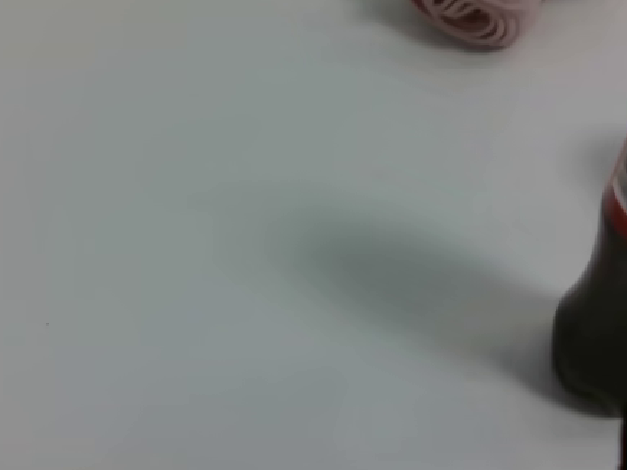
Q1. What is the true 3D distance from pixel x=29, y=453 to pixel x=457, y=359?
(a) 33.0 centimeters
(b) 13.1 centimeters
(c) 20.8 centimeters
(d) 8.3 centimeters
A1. c

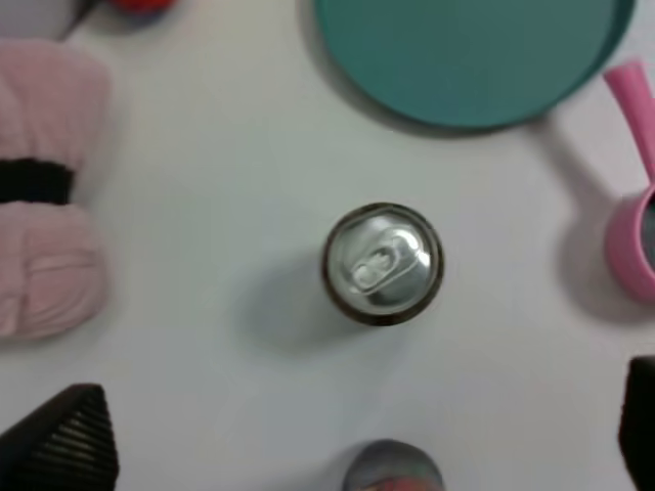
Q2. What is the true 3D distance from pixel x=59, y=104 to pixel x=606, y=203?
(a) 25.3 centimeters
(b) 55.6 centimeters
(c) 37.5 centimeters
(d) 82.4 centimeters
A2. c

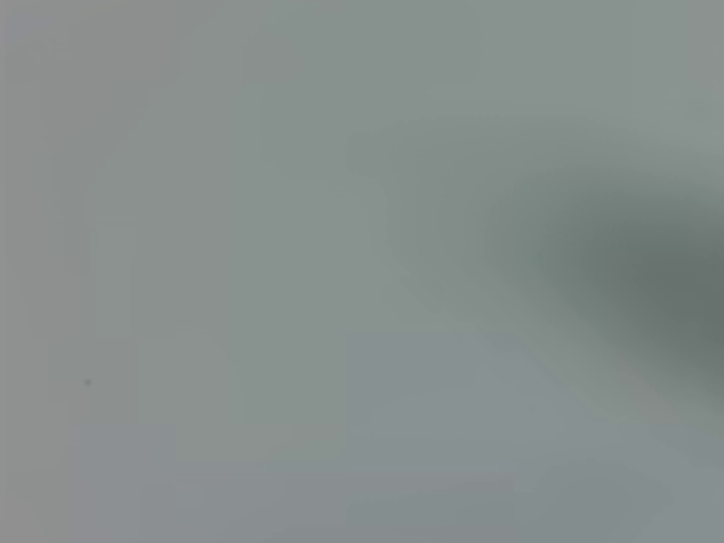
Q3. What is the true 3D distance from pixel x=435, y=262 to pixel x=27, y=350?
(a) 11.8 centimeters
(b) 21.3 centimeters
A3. a

